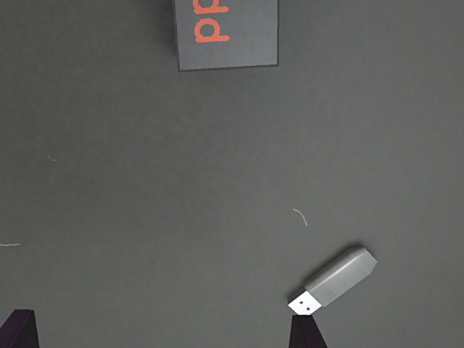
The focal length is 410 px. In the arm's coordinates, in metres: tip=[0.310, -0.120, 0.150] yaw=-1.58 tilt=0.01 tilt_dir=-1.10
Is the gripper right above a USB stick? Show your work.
USB stick: pixel (333, 280)
Spot straight below the gripper: (177, 223)
Error right in the picture ≈ 0.075 m
Error up in the picture ≈ -0.024 m
Picture right, in the arm's axes = (cos(yaw), sin(yaw)) = (cos(-1.58), sin(-1.58)) = (-0.009, -1.000)
Picture up, in the arm's axes = (-sin(yaw), cos(yaw)) = (1.000, -0.009)
Move = error right * picture right + error up * picture up = 0.075 * (-0.009, -1.000) + (-0.024) * (1.000, -0.009) = (-0.025, -0.075) m
Goal = tip + move = (0.310, -0.120) + (-0.025, -0.075) = (0.285, -0.195) m
Length of the move = sqrt((-0.025)^2 + (-0.075)^2) = 0.079 m
Lined up (within 0.02 m)? 0.079 >= 0.02, so no
